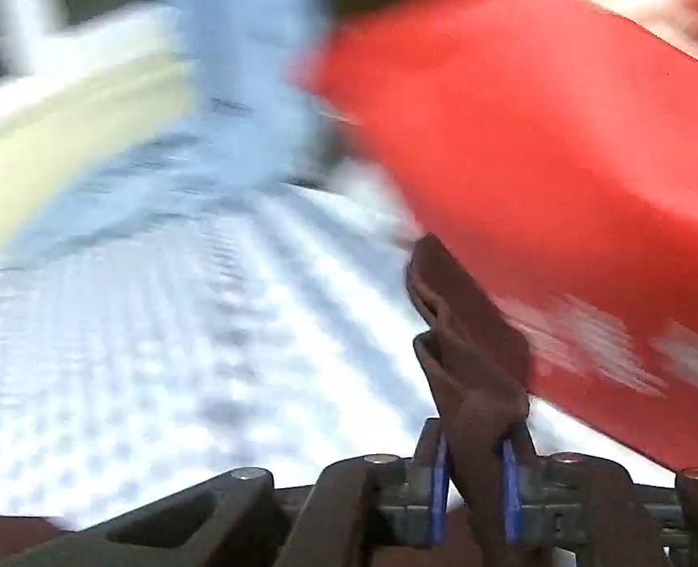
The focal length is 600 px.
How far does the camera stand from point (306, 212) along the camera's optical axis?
0.709 m

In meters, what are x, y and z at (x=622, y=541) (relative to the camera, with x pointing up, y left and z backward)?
(-0.032, -0.032, -0.064)

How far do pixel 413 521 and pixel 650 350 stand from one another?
0.151 m

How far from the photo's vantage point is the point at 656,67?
7.07 inches

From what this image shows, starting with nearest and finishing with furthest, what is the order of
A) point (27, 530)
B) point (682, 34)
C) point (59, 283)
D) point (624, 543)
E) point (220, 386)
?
point (624, 543) < point (682, 34) < point (27, 530) < point (220, 386) < point (59, 283)

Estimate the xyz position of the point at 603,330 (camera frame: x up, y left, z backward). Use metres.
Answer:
(-0.019, -0.100, -0.225)

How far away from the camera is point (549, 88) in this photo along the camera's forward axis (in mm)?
213

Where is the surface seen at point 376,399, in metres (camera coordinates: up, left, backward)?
(-0.074, -0.017, -0.388)

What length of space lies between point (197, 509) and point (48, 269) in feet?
2.933

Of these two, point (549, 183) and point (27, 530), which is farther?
point (27, 530)

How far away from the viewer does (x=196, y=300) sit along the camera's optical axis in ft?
1.999

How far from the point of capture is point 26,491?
419 millimetres

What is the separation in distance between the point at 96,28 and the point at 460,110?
1131 mm

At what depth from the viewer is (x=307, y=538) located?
7.3 centimetres

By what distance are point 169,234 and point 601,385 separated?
672 millimetres

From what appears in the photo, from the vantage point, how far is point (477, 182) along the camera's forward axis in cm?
25.8

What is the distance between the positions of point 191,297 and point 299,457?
0.292m

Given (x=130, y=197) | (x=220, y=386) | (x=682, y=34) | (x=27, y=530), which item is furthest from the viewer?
(x=130, y=197)

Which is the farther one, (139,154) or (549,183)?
(139,154)

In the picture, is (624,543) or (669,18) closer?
(624,543)

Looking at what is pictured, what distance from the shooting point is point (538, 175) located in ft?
0.722

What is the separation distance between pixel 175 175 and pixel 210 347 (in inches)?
20.05

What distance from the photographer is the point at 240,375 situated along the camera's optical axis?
18.60 inches
